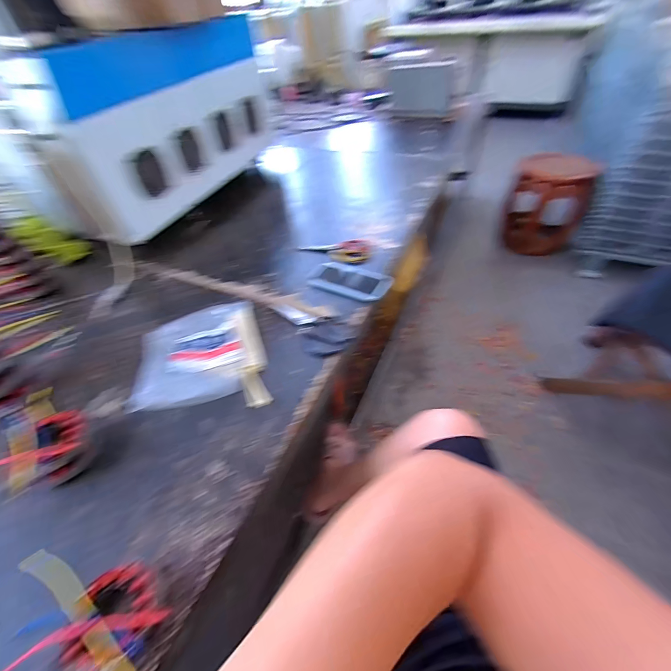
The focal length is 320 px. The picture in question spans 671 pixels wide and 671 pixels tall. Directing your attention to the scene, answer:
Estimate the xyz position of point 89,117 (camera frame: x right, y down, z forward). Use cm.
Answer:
(-51.4, -45.5, 66.7)

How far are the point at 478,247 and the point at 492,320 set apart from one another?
54.2 centimetres

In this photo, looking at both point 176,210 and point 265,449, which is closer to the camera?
point 265,449

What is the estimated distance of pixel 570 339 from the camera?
6.019ft

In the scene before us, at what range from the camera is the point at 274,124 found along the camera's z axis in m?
1.437

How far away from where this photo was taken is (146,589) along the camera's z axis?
35.3cm

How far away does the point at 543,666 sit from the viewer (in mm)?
153

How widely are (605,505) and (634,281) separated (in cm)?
99.4

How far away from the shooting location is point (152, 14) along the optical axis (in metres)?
0.762

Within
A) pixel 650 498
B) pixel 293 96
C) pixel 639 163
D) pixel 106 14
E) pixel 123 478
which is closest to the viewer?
pixel 123 478

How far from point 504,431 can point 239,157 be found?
4.206ft

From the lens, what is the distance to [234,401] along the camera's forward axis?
538 mm

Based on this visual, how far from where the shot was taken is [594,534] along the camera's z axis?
2.877 ft

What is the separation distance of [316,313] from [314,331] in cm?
6.1

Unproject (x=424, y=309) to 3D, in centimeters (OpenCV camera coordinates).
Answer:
(33.9, -10.1, 122.4)

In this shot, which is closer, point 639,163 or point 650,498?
point 650,498

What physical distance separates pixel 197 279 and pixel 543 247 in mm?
1700

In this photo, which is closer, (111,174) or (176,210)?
(111,174)

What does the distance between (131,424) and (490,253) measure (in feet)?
7.136

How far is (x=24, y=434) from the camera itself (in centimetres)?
45.6

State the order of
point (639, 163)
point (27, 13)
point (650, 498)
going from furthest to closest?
point (639, 163) → point (650, 498) → point (27, 13)

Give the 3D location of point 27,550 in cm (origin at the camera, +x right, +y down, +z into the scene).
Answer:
(-39.6, 27.6, 41.2)

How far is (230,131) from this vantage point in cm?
104.1
